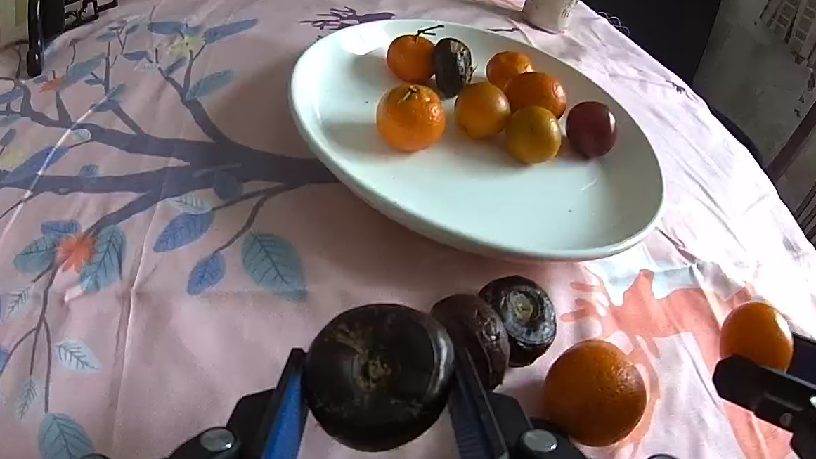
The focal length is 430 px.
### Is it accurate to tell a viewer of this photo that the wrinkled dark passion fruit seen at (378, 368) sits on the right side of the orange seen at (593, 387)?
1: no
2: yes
1: no

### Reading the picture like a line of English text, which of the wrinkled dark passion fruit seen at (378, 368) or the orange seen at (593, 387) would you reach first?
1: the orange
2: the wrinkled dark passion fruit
2: the wrinkled dark passion fruit

